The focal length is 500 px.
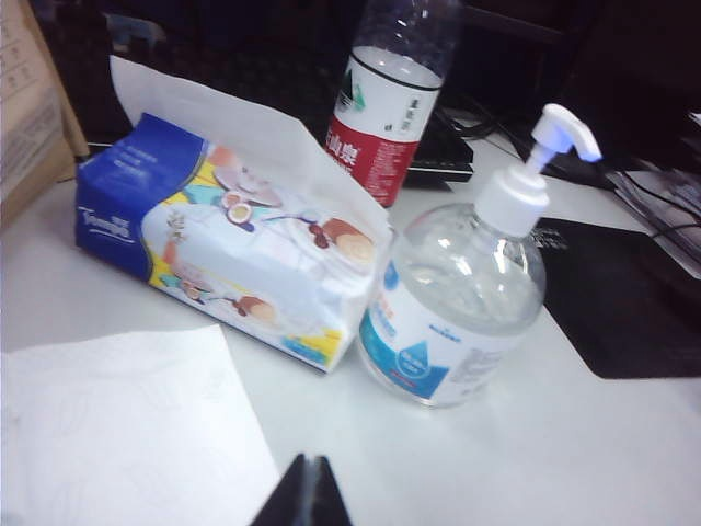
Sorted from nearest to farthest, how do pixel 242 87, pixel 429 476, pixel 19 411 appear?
pixel 19 411, pixel 429 476, pixel 242 87

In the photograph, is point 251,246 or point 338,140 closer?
point 251,246

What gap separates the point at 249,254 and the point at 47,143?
158 millimetres

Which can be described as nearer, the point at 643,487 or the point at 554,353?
the point at 643,487

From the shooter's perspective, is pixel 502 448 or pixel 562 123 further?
pixel 502 448

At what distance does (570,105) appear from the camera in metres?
0.647

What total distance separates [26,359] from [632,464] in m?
0.336

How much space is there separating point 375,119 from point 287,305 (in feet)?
0.452

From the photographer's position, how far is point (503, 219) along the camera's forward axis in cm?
23.9

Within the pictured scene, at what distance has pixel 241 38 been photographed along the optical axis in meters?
0.546

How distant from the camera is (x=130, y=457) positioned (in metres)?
0.210

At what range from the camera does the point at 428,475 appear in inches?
9.90

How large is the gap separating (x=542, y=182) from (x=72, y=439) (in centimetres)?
23.6

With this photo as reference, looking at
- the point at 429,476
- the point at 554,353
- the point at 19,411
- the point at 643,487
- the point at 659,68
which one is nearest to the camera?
the point at 19,411

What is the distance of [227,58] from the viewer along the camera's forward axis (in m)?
0.456

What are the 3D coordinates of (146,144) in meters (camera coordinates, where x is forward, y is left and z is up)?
(0.266, 0.114, 0.064)

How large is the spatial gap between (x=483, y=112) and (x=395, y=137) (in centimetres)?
46.4

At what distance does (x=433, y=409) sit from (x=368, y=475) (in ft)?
0.201

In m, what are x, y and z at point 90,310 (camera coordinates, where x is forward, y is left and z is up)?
(0.260, 0.140, -0.024)

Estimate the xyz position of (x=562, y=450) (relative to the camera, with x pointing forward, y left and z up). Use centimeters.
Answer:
(29.4, -11.9, -11.0)

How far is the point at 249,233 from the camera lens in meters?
0.252

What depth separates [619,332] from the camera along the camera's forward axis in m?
0.411

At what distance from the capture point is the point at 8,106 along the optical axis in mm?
265
